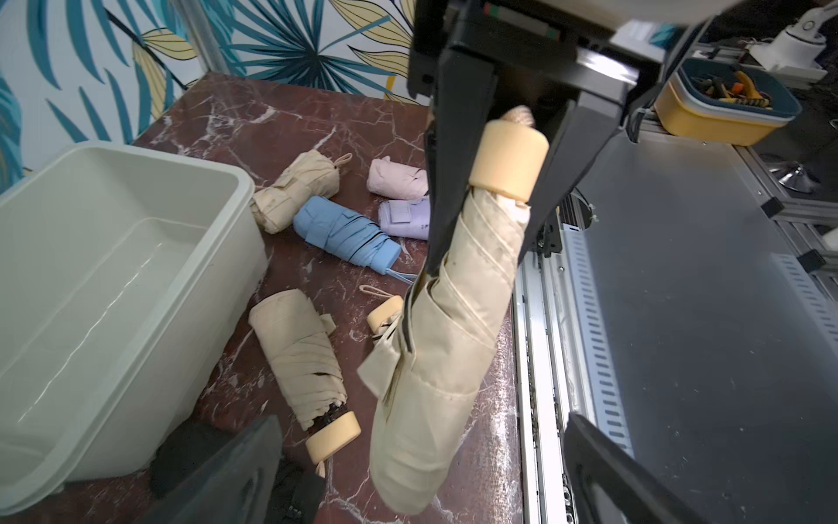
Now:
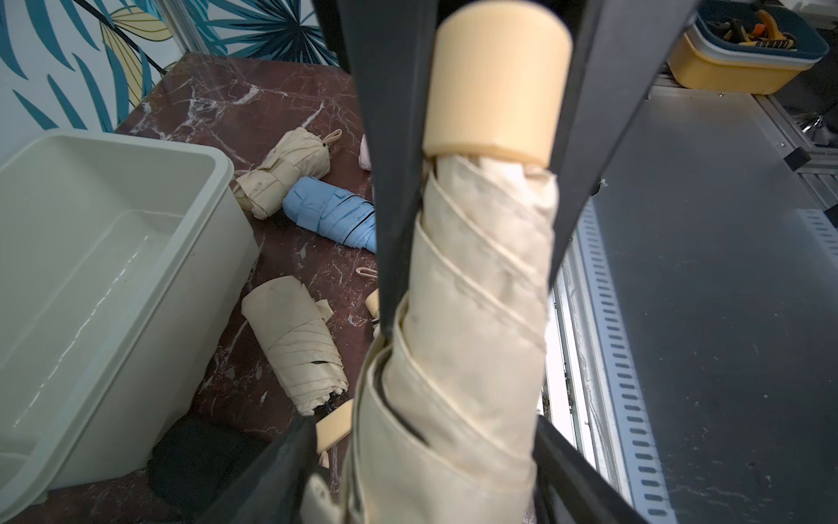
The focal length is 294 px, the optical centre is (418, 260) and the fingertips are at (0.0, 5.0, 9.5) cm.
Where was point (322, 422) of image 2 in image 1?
[318, 433]
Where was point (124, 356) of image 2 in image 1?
[145, 356]
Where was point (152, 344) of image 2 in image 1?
[168, 347]
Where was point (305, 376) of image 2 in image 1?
[307, 387]
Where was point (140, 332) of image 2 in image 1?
[161, 335]
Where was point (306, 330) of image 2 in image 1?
[310, 342]
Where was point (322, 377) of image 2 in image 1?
[324, 388]
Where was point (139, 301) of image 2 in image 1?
[163, 306]
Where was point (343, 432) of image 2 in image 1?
[341, 441]
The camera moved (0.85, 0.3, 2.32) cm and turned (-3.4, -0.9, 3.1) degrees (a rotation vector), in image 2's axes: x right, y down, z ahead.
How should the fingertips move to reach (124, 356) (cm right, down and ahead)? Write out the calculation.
In image 1: (145, 356)
Lens distortion: small
Corrected for the turn = (145, 356) rotated by (3.4, 0.9, -3.1) degrees = (163, 350)
Shift in x = 163 - 124 = 39 px
Pixels from centre = 163 - 418 = -255 px
Depth = (focal length * move right - pixels from centre * move ahead) / shift = (294 * 0.85 - (-255) * 2.32) / 39 = (249.9 - (-591.6)) / 39 = 841.5 / 39 = 21.6 cm
Right of the camera ~ -21.7 cm
Down from the camera ~ 6.6 cm
Offset = (right, down, depth) - fingertips = (-21.7, 6.6, 21.6) - (0.0, 5.0, 9.5) = (-21.7, 1.6, 12.1) cm
Between the fingers? no
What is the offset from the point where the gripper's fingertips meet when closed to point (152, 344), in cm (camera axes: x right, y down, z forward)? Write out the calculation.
In image 1: (168, 347)
Lens distortion: small
Corrected for the turn = (168, 347) rotated by (3.4, 0.9, -3.1) degrees = (184, 340)
Shift in x = 184 - 152 = 32 px
Pixels from centre = 184 - 418 = -234 px
Depth = (focal length * move right - pixels from centre * move ahead) / shift = (294 * 0.85 - (-234) * 2.32) / 32 = (249.9 - (-542.88)) / 32 = 792.78 / 32 = 24.8 cm
Right of the camera ~ -22.5 cm
Down from the camera ~ 6.6 cm
Offset = (right, down, depth) - fingertips = (-22.5, 6.6, 24.8) - (0.0, 5.0, 9.5) = (-22.5, 1.6, 15.3) cm
Between the fingers? no
